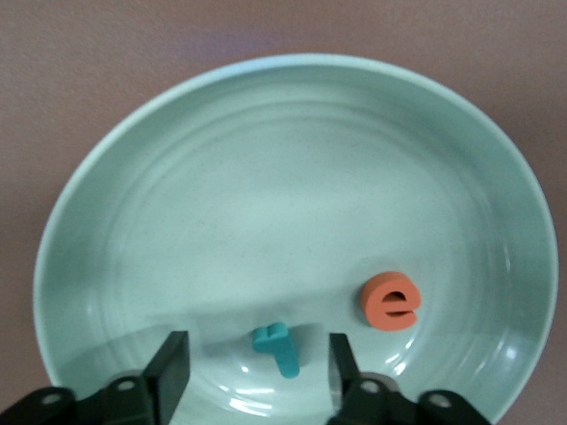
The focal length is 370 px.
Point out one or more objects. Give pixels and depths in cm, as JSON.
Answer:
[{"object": "green plate", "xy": [167, 175], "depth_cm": 14.1}]

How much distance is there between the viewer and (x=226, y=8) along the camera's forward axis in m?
0.133

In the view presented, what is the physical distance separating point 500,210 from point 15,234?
19.5 centimetres

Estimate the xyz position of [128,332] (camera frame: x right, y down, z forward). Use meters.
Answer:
(-0.066, 0.051, 0.158)

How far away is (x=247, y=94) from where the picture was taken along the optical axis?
127 mm

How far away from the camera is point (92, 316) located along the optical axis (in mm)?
149

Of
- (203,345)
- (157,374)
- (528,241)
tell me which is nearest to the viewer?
(157,374)

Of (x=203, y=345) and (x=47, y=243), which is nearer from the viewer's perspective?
(x=47, y=243)

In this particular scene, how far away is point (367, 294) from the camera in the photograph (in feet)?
0.524

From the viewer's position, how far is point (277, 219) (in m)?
0.152

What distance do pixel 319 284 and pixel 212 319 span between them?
0.162 ft

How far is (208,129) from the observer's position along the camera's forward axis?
135 mm

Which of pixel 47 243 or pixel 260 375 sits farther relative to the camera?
pixel 260 375

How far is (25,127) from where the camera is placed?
0.139m

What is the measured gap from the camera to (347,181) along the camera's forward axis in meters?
0.149

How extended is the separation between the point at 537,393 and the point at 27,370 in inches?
9.98

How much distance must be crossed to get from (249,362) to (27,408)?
0.089 m

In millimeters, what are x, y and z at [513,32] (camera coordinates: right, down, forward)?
(88, -69, 142)
